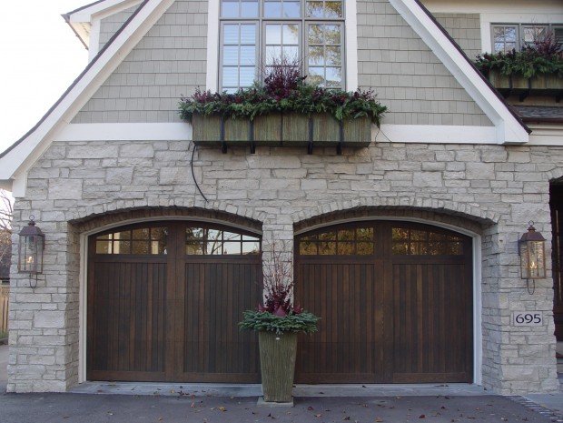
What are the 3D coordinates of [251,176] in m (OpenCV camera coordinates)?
(-0.42, -0.48, 8.73)

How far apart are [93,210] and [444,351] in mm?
5415

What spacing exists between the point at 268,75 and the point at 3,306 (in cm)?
1071

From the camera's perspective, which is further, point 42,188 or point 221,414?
point 42,188

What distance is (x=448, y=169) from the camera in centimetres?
874

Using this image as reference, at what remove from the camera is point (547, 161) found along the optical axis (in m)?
8.78

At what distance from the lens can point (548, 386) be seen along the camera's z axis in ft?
27.7

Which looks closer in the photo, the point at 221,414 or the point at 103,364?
the point at 221,414

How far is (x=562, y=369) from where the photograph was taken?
31.6 feet

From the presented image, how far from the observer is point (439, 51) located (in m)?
8.77

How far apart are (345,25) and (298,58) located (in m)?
0.82

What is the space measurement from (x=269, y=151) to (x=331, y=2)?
2.42m

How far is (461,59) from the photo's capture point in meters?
8.57

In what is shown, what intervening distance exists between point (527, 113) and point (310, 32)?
11.2 feet

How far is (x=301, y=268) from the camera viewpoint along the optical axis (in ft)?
30.6

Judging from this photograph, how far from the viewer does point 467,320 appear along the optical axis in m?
9.31

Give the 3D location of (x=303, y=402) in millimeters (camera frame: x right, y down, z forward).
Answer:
(283, 2424, 8062)

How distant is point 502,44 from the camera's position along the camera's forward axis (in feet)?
34.2

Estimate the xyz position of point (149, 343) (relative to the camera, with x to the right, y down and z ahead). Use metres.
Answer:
(-1.93, 1.92, 9.26)

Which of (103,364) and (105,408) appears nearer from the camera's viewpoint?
(105,408)

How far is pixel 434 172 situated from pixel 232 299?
3.41 meters
